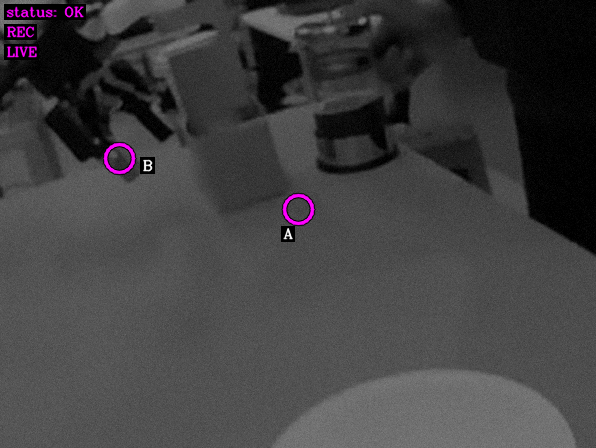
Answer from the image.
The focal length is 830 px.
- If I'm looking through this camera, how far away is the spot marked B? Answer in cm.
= 78.4
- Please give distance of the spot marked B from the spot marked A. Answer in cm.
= 19.8
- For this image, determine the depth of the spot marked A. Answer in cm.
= 87.4
